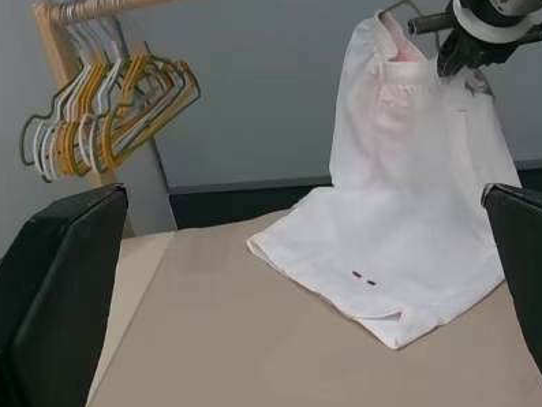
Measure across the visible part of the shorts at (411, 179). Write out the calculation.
Physical size ≈ 27.2 cm
Edges: (330, 303), (481, 74)
Apparent size = √((481 - 330)² + (303 - 74)²) = 274 px
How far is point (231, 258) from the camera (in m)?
0.623
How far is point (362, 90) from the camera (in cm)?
61.3
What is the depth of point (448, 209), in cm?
57.4
